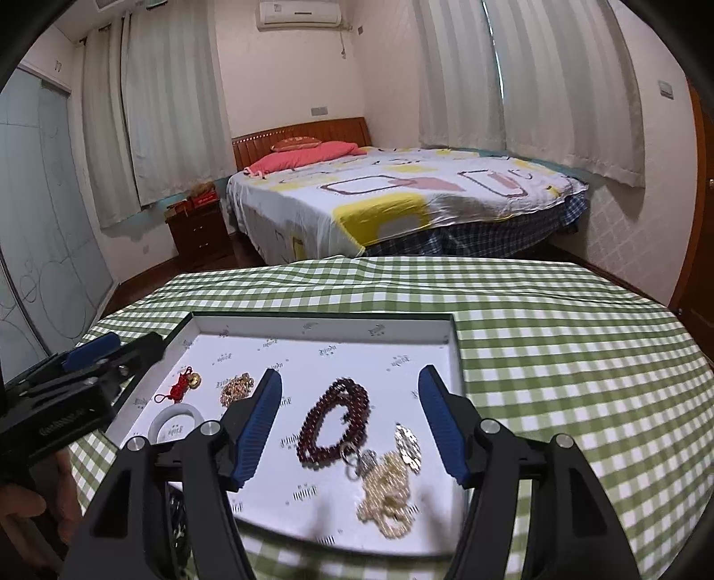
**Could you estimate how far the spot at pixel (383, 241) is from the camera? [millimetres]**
Roughly 553 millimetres.

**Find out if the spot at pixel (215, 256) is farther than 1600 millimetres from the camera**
yes

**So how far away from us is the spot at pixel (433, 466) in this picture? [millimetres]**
168 millimetres.

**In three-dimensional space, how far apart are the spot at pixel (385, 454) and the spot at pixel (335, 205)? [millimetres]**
It's about 490 millimetres.

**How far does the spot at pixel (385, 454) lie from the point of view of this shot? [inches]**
Close to 6.9 inches.

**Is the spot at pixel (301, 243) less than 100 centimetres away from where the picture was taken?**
yes

